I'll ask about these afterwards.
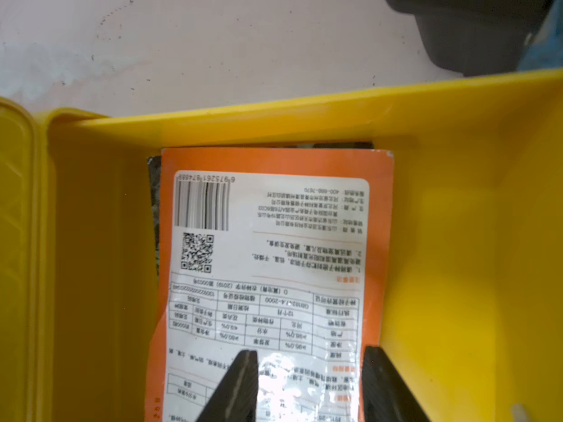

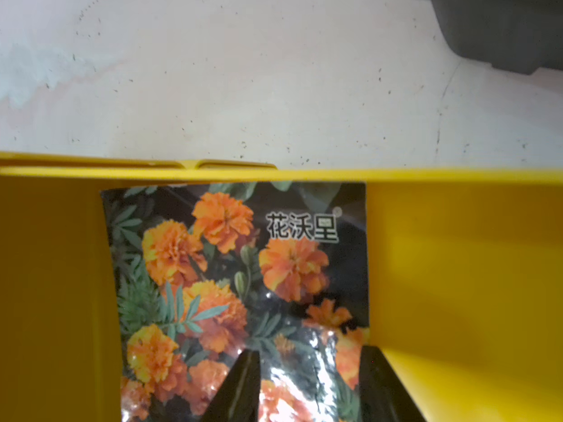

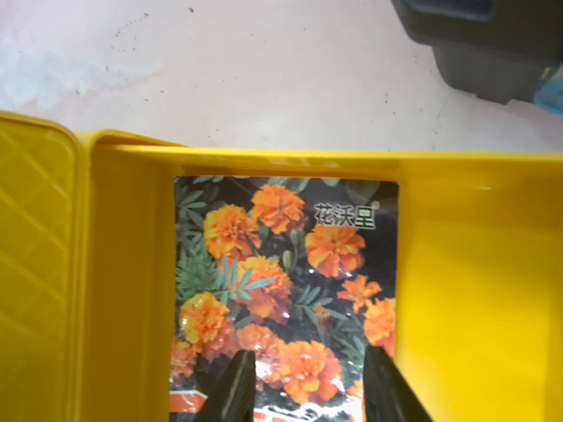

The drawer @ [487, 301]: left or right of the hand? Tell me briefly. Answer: For the drawer @ [487, 301], it's right.
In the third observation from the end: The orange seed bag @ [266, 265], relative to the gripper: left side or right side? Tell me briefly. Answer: That's left.
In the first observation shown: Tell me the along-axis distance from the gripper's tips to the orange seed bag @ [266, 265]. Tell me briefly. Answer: Looks like 4.4 centimetres.
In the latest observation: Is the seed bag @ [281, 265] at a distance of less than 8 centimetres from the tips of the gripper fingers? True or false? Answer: True
